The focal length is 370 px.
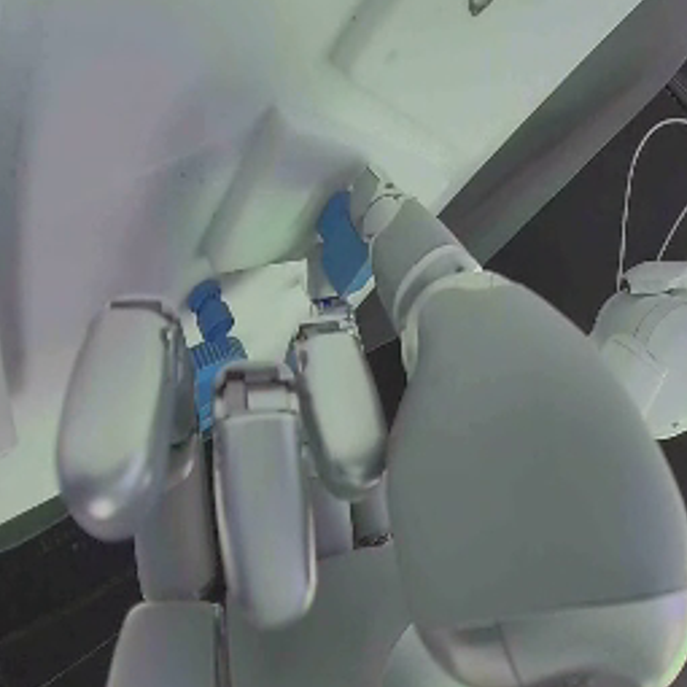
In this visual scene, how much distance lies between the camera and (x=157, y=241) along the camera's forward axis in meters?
0.102

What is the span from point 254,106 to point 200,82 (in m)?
0.018

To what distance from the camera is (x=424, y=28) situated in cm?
8.6

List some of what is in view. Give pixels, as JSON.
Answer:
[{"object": "board", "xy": [103, 36]}]

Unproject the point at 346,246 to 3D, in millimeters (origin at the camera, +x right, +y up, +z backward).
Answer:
(1, 28, -131)

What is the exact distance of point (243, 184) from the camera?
105 mm

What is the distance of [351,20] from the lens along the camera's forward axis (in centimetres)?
8.0

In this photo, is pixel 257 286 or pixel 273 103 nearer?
pixel 273 103

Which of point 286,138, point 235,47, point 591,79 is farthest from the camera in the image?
point 591,79

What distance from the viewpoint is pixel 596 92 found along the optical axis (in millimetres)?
219

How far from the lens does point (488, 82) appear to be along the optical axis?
0.128 m

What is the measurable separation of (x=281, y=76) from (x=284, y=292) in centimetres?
11.2

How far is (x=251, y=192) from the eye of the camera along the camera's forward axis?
4.18 inches

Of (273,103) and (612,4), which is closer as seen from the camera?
(273,103)

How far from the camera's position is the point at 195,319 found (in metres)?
0.152

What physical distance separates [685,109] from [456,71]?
2.080 ft

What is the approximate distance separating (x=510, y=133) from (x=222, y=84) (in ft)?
0.605

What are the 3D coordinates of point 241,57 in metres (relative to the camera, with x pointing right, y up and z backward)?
(-0.026, 0.052, -0.073)
